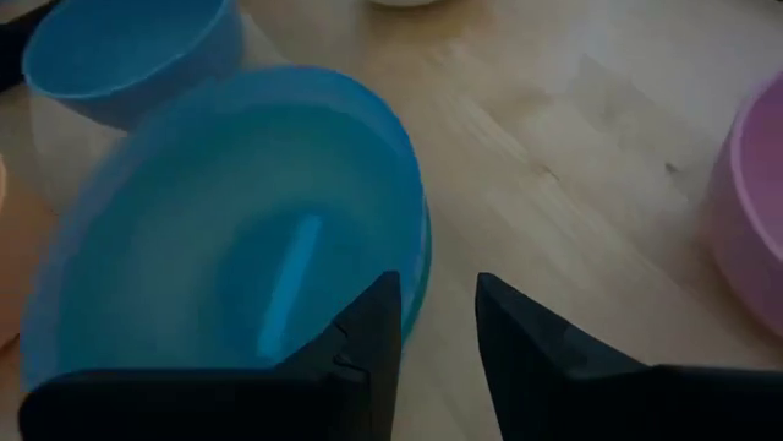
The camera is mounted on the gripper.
Is the pink bowl at [756, 249] inside 6 cm of the manipulator's finger tips?
Answer:
Nope.
Which gripper-frame move puts the fingers right at the blue bowl at [118, 54]? No need to be exact. Reply in plain English.
Answer:
I'd say 24 cm left, 7 cm up and 25 cm forward.
